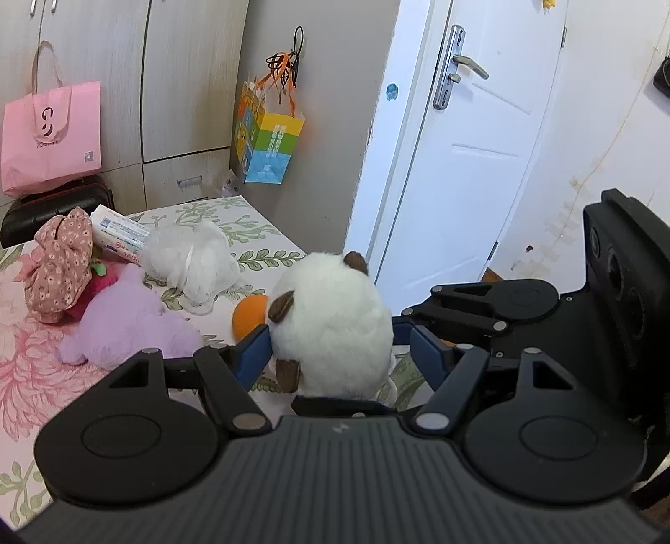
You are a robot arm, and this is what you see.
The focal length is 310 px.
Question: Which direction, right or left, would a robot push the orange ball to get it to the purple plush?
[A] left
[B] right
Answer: [A] left

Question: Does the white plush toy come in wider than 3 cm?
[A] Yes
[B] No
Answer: [A] Yes

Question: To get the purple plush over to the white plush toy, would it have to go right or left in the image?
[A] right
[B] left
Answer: [A] right

